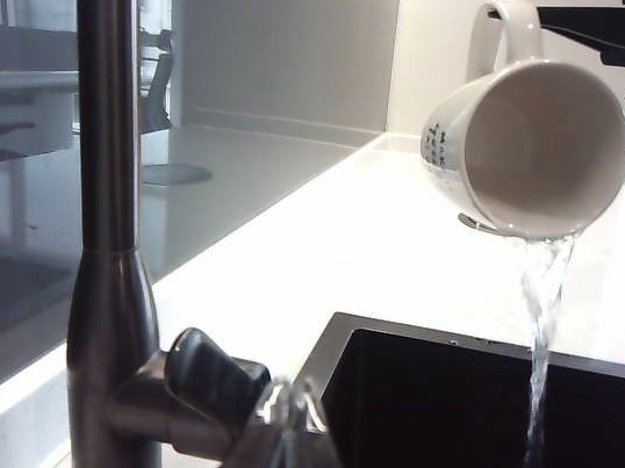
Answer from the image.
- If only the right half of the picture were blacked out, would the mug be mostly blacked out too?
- yes
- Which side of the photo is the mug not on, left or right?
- left
